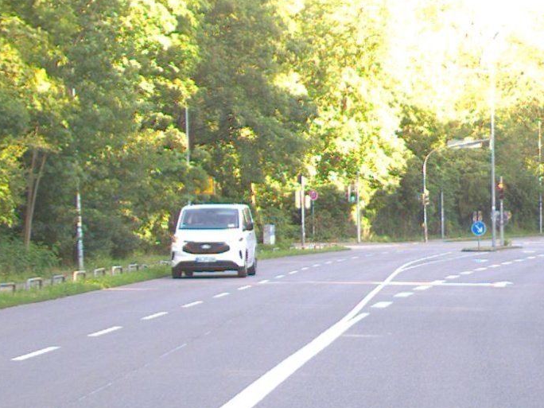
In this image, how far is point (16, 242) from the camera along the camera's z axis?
78.6m

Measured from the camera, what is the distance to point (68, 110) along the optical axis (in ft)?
214

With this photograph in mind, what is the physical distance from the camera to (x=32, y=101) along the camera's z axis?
5969cm

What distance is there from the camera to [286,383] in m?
25.3
